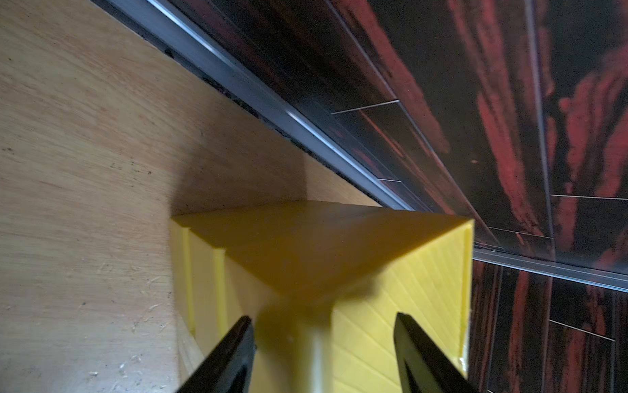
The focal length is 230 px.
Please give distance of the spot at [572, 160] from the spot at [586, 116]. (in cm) 7.2 centimeters
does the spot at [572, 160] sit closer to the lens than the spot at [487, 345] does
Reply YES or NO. YES
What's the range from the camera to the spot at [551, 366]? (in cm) 57.0 centimeters
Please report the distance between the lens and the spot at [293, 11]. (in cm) 19.7 centimeters
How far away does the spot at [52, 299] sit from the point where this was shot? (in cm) 19.3 centimeters
